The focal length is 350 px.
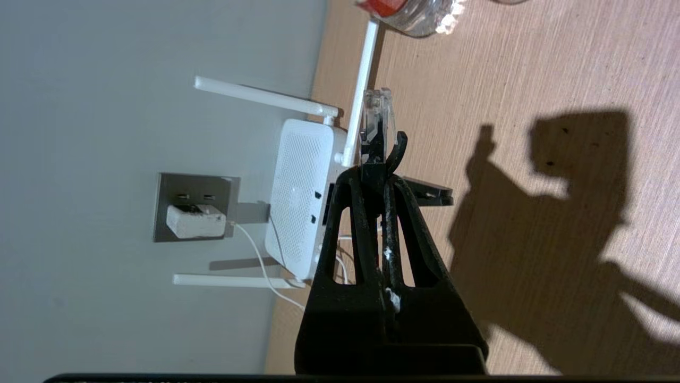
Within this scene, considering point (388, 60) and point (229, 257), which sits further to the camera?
point (229, 257)

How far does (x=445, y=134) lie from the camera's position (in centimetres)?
34.1

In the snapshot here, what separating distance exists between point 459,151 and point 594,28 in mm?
134

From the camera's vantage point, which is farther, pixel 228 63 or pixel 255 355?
pixel 255 355

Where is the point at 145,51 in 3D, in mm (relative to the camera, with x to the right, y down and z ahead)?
(-216, -159, 376)

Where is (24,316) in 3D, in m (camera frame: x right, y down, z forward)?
(-0.347, 0.132, 0.374)

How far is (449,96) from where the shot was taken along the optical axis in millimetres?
339

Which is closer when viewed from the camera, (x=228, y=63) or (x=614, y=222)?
(x=614, y=222)

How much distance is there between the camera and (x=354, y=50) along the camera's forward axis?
1.481 feet

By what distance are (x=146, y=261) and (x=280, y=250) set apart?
0.177 metres

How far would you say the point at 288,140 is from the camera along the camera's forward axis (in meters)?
0.498

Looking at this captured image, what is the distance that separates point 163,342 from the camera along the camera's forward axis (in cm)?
48.5

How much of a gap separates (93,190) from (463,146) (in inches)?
15.71

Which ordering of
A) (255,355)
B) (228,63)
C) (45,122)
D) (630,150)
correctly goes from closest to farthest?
(630,150) → (45,122) → (228,63) → (255,355)

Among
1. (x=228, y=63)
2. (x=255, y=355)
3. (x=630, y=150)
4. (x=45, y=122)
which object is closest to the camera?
(x=630, y=150)

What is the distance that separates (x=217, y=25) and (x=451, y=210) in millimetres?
350

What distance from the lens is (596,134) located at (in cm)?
24.4

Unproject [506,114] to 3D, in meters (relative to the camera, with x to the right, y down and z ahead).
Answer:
(0.142, -0.070, 0.295)

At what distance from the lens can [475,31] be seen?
319mm

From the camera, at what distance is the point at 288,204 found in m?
0.499

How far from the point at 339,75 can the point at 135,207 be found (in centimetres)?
31.1

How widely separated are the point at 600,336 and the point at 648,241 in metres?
0.074

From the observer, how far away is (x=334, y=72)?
48.4cm
